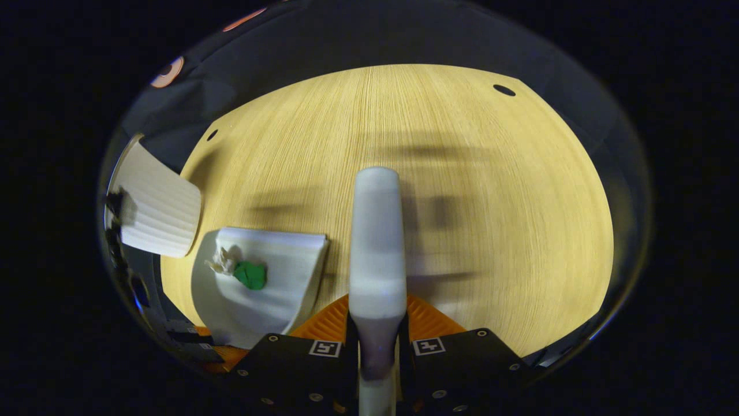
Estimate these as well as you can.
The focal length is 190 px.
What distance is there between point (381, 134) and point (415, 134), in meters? 0.041 m
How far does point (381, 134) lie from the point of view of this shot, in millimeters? 200 mm
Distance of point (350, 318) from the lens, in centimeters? 9.9 cm
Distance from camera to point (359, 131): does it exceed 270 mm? no
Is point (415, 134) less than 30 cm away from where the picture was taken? yes
